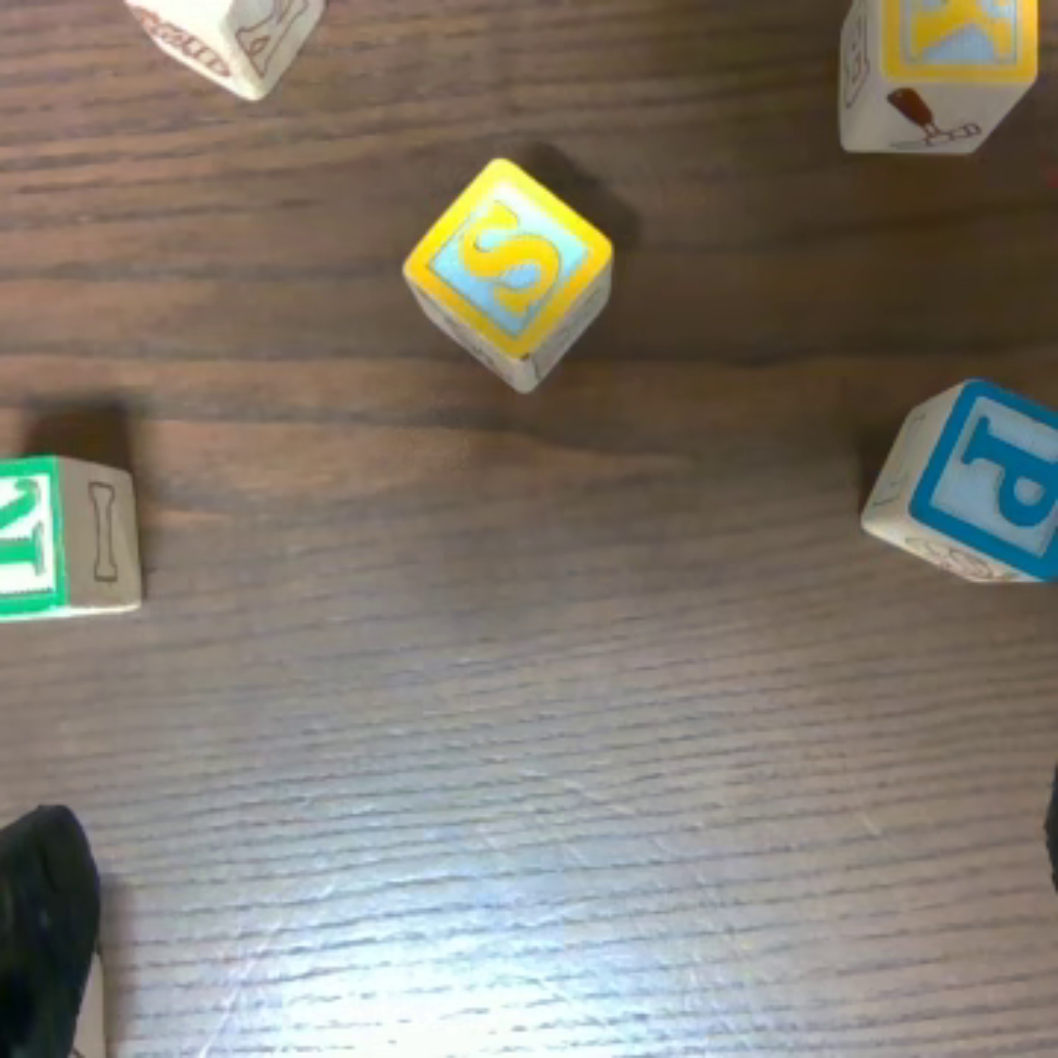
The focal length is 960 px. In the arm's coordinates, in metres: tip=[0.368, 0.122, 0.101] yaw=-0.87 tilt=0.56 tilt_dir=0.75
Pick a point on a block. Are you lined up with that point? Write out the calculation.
Block: at (509, 265)
Spot straight below the gripper: (572, 758)
Error right in the picture ≈ -0.012 m
Error up in the picture ≈ 0.095 m
Picture right, in the arm's axes = (cos(yaw), sin(yaw)) = (cos(-0.87), sin(-0.87)) = (0.645, -0.764)
Picture up, in the arm's axes = (-sin(yaw), cos(yaw)) = (0.764, 0.645)
Move = error right × picture right + error up × picture up = -0.012 × (0.645, -0.764) + 0.095 × (0.764, 0.645) = (0.065, 0.070) m
Target = tip + move = (0.368, 0.122) + (0.065, 0.070) = (0.433, 0.192) m
Distance to move = √(0.065² + 0.070²) = 0.096 m
Lined up (within 0.02 m)? 0.096 ≥ 0.02, so no
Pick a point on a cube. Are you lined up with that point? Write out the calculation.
Cube: at (24, 518)
Spot straight below the gripper: (572, 758)
Error right in the picture ≈ -0.103 m
Error up in the picture ≈ 0.046 m
Picture right, in the arm's axes = (cos(yaw), sin(yaw)) = (cos(-0.87), sin(-0.87)) = (0.645, -0.764)
Picture up, in the arm's axes = (-sin(yaw), cos(yaw)) = (0.764, 0.645)
Move = error right × picture right + error up × picture up = -0.103 × (0.645, -0.764) + 0.046 × (0.764, 0.645) = (-0.031, 0.108) m
Target = tip + move = (0.368, 0.122) + (-0.031, 0.108) = (0.337, 0.230) m
Distance to move = √((-0.031)² + 0.108²) = 0.112 m
Lined up (within 0.02 m)? 0.112 ≥ 0.02, so no
